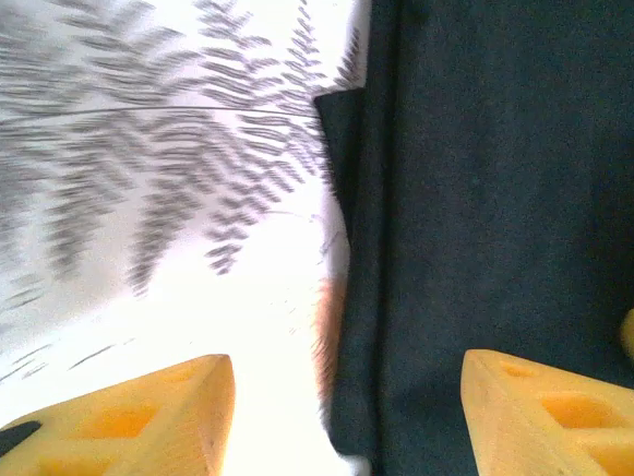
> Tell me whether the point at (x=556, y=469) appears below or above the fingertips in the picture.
Below
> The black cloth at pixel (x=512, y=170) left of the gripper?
No
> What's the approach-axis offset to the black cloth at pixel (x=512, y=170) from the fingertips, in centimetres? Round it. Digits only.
8
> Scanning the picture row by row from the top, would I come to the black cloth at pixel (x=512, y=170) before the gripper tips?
Yes
